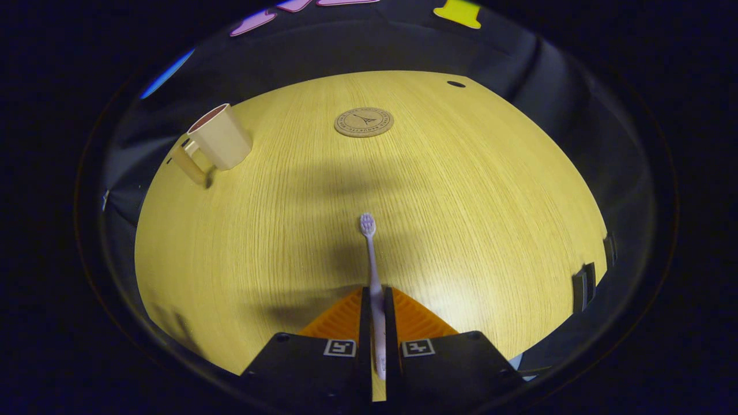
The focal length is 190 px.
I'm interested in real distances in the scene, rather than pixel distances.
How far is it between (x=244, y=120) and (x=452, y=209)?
47.0 cm

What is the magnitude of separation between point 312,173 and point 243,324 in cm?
21.7

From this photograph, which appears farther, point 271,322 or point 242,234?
point 242,234

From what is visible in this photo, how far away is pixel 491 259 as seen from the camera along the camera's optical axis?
0.505 feet

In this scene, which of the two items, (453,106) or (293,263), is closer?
(293,263)

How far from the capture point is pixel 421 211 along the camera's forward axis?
0.182 metres

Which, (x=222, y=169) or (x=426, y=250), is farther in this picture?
(x=222, y=169)

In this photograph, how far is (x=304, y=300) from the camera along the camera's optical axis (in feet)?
0.476

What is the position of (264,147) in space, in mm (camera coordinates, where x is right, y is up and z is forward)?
(-165, 117, 243)

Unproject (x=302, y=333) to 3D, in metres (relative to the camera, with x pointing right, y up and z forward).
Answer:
(-0.038, -0.076, 0.078)

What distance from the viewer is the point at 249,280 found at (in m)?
0.152

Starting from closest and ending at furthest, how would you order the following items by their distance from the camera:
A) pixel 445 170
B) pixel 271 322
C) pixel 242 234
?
1. pixel 271 322
2. pixel 242 234
3. pixel 445 170

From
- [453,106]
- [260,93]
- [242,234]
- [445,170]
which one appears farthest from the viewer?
[260,93]

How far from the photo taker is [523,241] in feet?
0.519

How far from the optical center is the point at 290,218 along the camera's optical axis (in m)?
0.184

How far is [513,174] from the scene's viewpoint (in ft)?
0.661

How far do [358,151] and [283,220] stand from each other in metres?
0.132

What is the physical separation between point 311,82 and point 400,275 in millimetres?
567

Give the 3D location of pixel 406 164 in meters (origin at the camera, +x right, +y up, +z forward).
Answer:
(0.044, 0.066, 0.211)

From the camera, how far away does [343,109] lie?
279 mm

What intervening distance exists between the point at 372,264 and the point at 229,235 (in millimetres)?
175

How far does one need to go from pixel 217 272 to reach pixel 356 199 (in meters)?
0.197

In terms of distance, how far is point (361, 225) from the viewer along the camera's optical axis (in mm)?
175
